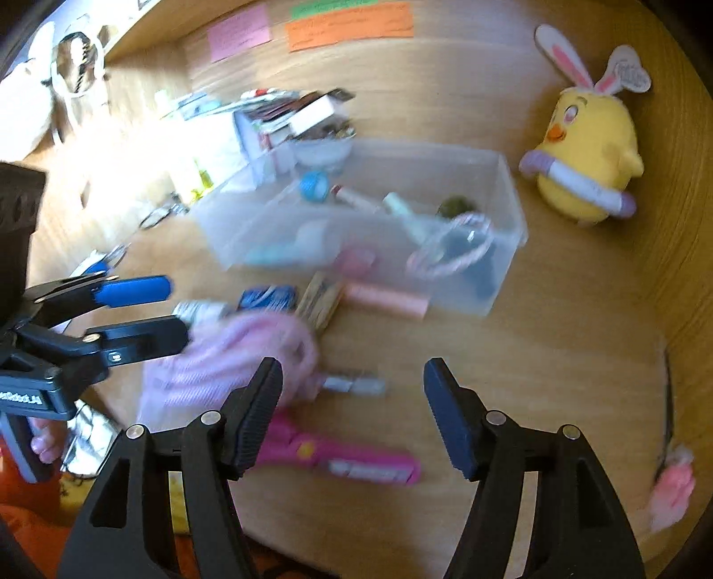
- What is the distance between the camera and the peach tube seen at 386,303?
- 7.7 inches.
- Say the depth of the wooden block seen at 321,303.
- 7.6 inches.
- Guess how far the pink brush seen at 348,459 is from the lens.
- 5.1 inches.
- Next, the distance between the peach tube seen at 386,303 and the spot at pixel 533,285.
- 5.2 inches.
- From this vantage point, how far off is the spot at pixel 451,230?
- 5.7 inches.
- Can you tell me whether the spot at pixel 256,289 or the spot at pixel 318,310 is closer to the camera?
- The spot at pixel 318,310.
